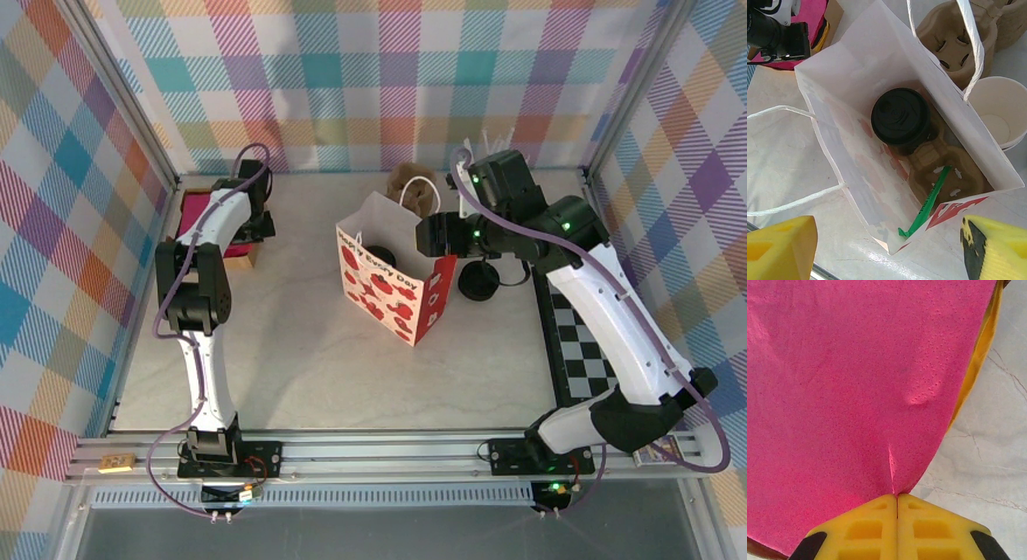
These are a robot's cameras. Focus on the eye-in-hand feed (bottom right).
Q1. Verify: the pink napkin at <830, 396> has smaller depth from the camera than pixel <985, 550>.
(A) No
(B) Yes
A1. A

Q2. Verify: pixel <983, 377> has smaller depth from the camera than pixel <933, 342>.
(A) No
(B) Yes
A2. A

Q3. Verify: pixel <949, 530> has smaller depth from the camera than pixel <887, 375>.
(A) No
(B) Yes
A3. B

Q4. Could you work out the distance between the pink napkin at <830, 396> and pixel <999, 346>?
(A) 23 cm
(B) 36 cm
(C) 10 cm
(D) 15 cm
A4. C

